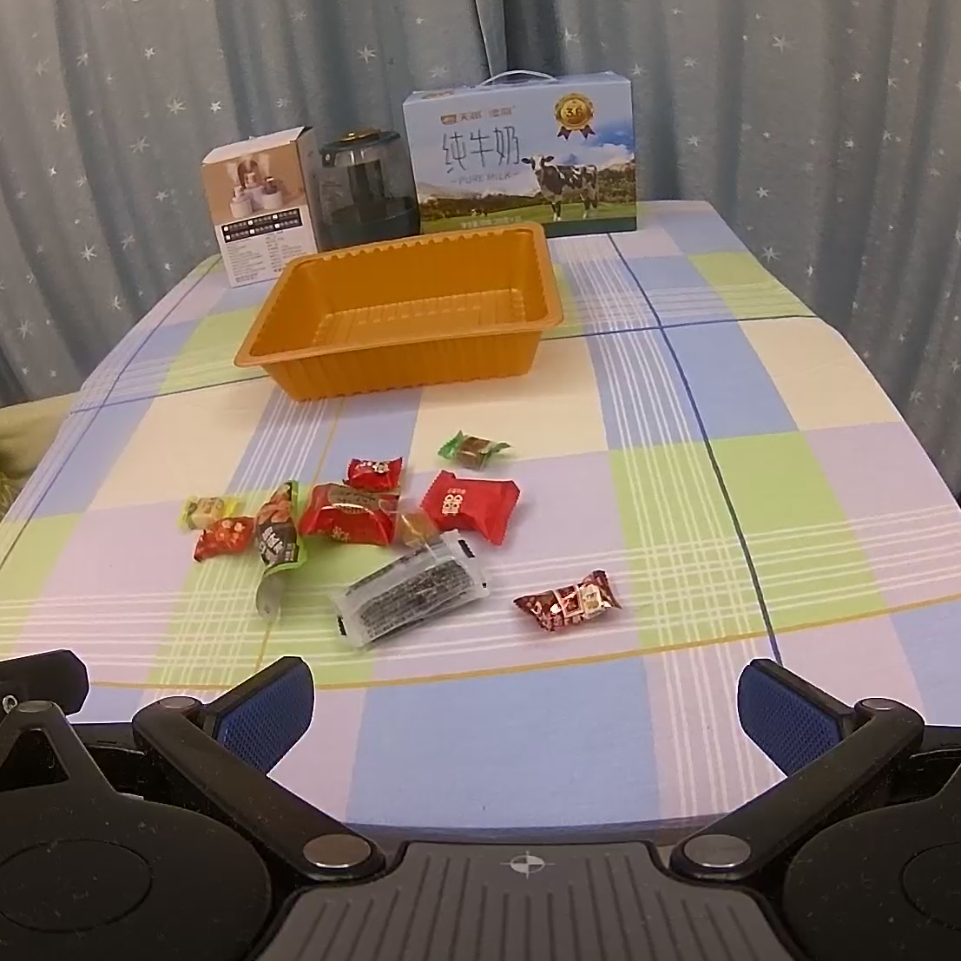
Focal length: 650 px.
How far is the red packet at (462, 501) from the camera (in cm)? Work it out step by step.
True size ~ 5.8 cm
Endpoints: (427, 492), (511, 515)
Size in the image = sqrt((511 - 427)**2 + (515 - 492)**2) = 87 px
Depth = focal length * true size / size in the image = 650 * 5.8 / 87 = 43.3 cm
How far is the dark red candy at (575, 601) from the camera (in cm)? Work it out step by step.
True size ~ 4.7 cm
Endpoints: (530, 617), (612, 589)
Size in the image = sqrt((612 - 530)**2 + (617 - 589)**2) = 87 px
Depth = focal length * true size / size in the image = 650 * 4.7 / 87 = 35.1 cm
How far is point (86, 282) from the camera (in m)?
0.952
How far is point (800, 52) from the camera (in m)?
0.734
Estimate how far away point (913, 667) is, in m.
0.300
